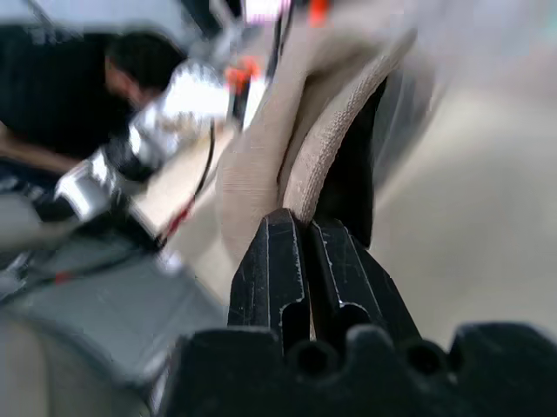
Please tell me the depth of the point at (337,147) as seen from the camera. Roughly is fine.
Estimated at 101 mm.
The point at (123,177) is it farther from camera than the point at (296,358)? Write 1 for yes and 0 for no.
1
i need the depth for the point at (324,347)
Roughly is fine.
Approximately 60 mm.
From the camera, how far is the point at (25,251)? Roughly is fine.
I'd say 371 mm.
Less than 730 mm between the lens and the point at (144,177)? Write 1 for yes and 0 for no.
1
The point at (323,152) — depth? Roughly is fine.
Somewhere near 100 mm.
